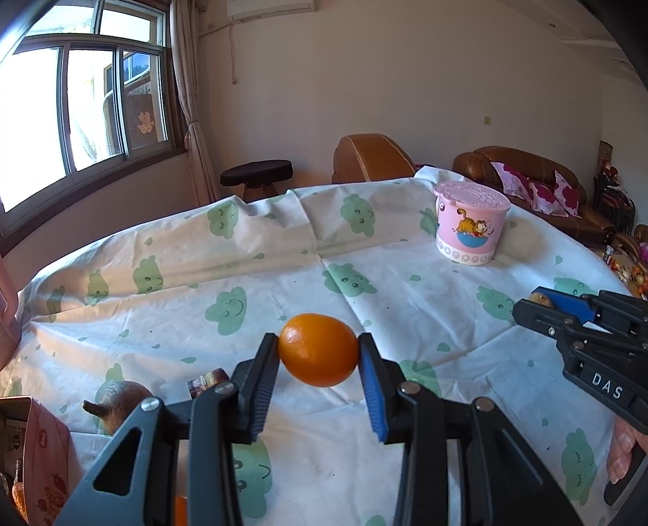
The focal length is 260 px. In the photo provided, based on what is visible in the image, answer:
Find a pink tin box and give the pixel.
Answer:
[31, 452]

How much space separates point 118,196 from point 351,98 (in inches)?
79.84

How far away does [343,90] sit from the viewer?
6.255ft

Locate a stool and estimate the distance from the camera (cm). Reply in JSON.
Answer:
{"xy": [257, 173], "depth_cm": 178.9}

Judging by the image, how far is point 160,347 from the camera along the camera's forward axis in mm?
188

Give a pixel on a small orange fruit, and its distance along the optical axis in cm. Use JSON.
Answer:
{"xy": [318, 350], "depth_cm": 10.1}

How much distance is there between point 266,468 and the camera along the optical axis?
4.28 inches

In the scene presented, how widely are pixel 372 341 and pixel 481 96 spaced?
293.8cm

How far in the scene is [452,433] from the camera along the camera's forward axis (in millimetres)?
59

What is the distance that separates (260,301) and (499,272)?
0.285m

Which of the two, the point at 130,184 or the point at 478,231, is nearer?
the point at 478,231

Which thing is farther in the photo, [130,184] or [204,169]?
[204,169]

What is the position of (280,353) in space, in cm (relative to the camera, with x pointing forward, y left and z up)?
(10.8, 2.0, -4.1)

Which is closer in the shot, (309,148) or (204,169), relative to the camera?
(204,169)

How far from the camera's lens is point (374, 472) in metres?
0.104

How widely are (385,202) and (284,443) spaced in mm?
315

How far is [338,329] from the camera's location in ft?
0.358

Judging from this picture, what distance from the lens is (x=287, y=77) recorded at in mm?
1837

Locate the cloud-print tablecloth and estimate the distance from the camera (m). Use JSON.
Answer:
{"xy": [250, 291], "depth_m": 0.258}

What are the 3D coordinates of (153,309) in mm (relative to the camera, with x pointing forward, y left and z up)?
(233, 191, -50)

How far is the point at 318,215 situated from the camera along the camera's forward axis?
1.057 ft

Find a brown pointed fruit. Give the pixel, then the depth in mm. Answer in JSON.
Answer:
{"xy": [118, 407], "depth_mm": 96}
